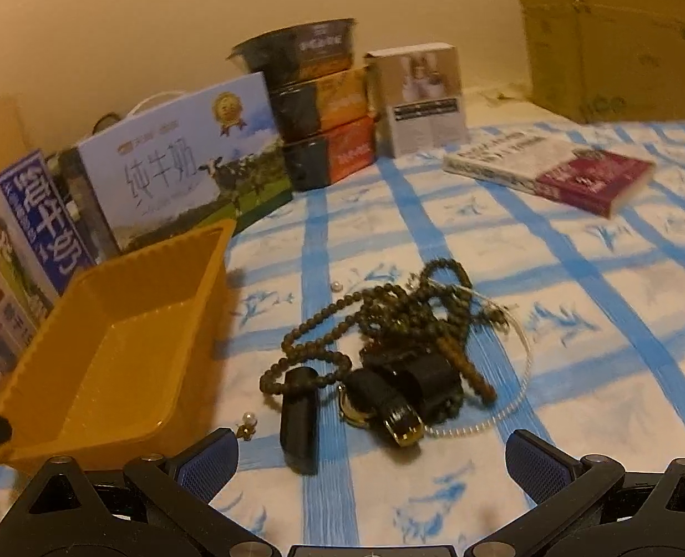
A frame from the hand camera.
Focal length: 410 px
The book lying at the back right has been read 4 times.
(1) Tell me the distance from the viewpoint to point [102, 138].
Solution: 15.0 inches
(2) Say whether point [198, 239] is located less than 33 inches from the camera that shot this.
Solution: Yes
(3) Judge whether point [45, 255] lies more than 40 inches away from the camera.
Solution: No
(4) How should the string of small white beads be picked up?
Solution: Gently, untangling it first without tugging.
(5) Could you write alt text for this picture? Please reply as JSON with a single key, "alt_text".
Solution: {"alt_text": "A robot gripper facing a tangle of beads and dark items on a blue and white cloth, with a yellow-orange bin and boxes around it."}
(6) Give the depth of the point @ [401, 421] relative to the camera.
Solution: 8.0 inches
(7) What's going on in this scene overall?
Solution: A gripper is poised over a surface covered with a blue and white patterned cloth, where dark beaded strands, a string of pale beads and some black items lie in a tangle. An empty yellow-orange bin sits to the left. Milk cartons, stacked dark packages, a book and a cardboard box are arranged further back.
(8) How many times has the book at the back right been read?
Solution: It has been read 4 times.
